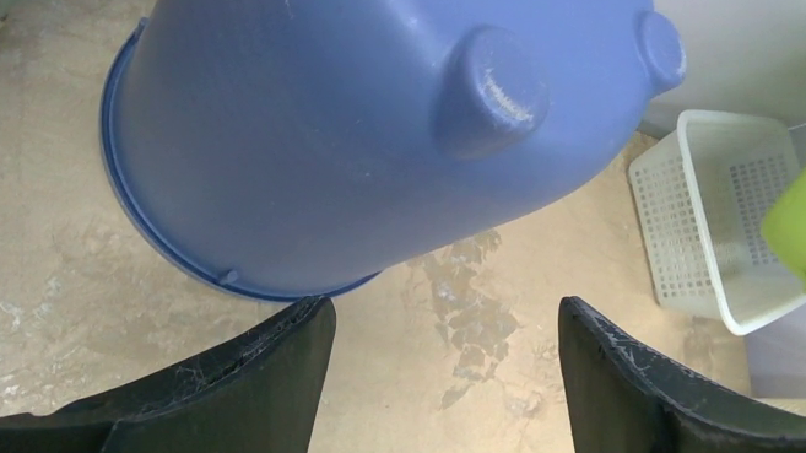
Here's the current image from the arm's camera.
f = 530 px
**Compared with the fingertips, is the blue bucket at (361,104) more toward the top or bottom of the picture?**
Top

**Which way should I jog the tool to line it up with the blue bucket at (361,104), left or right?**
Left

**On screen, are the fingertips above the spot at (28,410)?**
Yes

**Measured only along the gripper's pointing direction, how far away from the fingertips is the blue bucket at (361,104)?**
6.3 centimeters

